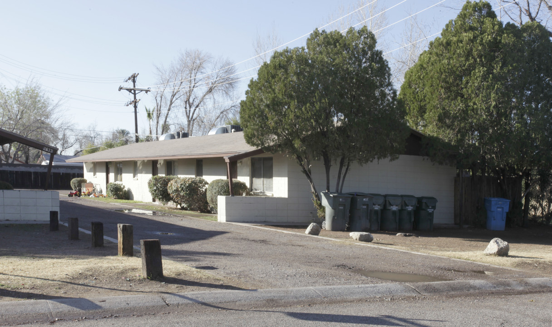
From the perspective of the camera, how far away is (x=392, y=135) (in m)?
15.1

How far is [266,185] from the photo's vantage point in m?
17.7

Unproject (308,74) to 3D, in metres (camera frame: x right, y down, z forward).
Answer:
(0.97, -2.71, 14.61)

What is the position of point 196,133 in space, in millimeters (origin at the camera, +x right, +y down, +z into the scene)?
(-7796, -2954, 46969)

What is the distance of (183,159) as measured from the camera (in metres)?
22.2

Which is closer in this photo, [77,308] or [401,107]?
[77,308]

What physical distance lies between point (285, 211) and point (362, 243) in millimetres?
4938

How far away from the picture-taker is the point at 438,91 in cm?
1745

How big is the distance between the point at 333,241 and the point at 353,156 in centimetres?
363

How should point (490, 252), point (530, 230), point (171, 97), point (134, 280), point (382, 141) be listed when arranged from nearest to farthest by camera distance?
point (134, 280)
point (490, 252)
point (382, 141)
point (530, 230)
point (171, 97)

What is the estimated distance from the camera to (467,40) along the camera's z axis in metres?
16.8

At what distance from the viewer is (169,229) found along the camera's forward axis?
43.5ft

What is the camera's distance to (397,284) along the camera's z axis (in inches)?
279

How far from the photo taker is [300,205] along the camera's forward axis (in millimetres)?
16844

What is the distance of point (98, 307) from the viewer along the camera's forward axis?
17.7 feet

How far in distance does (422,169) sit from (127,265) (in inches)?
562

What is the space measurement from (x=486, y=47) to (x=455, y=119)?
105 inches

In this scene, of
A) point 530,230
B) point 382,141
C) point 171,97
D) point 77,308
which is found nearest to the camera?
point 77,308

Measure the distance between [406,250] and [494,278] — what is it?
126 inches

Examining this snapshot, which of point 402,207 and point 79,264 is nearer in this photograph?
point 79,264

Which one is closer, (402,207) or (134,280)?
(134,280)

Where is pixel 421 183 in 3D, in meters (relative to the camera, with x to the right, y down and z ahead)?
(5.82, 0.81, 19.16)

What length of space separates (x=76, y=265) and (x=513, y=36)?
15771mm
